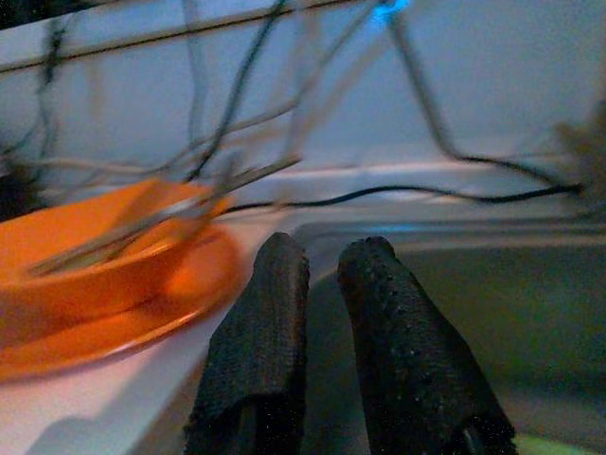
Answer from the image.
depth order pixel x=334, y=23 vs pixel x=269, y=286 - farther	pixel x=334, y=23
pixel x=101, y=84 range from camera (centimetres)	44.3
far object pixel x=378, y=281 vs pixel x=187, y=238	pixel x=187, y=238
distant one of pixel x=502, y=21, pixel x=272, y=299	pixel x=502, y=21
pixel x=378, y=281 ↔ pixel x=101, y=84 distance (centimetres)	47.6
